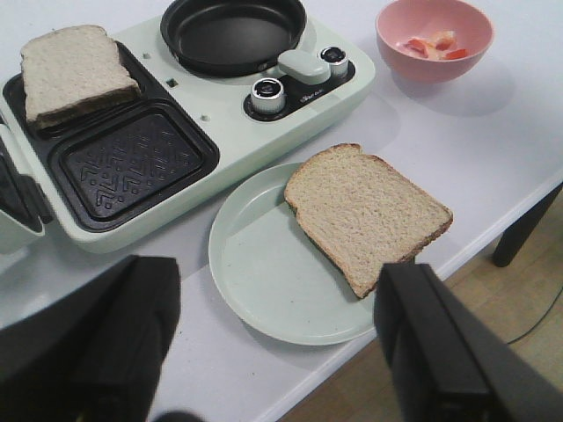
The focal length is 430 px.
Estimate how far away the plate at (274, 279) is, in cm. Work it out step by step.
Actual size ~ 16.7 cm
Edge pixels: (237, 188), (325, 344)
Size in the image = sqrt((325 - 237)**2 + (344 - 188)**2) = 179 px
Depth = focal length * actual size / size in the image = 430 * 16.7 / 179 = 40.1 cm
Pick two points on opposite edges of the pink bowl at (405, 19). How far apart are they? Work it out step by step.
Actual size ~ 12.7 cm
Edge pixels: (377, 41), (492, 41)
Size in the image = 492 - 377 = 115 px
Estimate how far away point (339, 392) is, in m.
1.05
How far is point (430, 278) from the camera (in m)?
0.10
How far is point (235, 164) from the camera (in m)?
0.40
